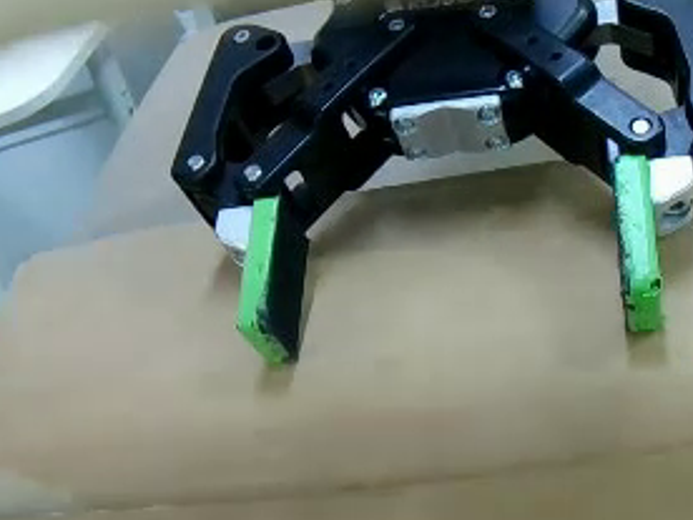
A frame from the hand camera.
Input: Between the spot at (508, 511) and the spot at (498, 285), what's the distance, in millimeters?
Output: roughly 72 mm
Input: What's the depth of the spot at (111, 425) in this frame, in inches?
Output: roughly 9.1 in
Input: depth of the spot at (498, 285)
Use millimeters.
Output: roughly 232 mm
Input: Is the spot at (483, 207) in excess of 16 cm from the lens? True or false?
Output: true
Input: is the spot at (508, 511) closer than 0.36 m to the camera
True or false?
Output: true
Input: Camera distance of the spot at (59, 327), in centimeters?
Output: roughly 27.3 cm
